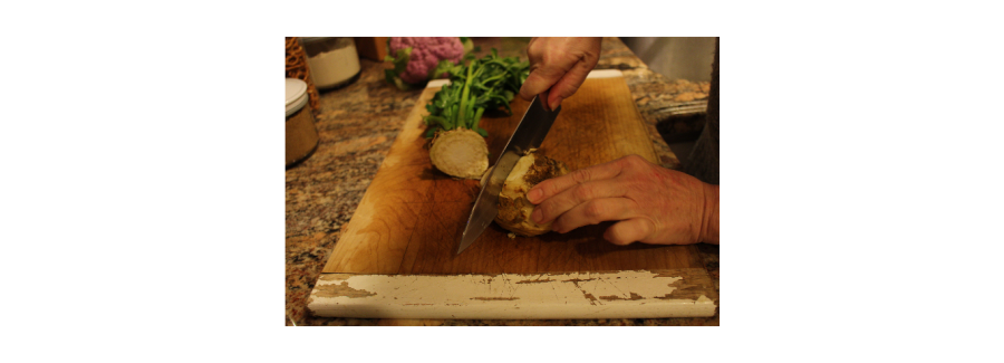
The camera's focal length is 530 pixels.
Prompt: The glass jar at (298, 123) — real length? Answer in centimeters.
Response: ~11.8cm.

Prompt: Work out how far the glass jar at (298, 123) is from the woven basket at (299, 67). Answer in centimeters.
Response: ~17.3cm.

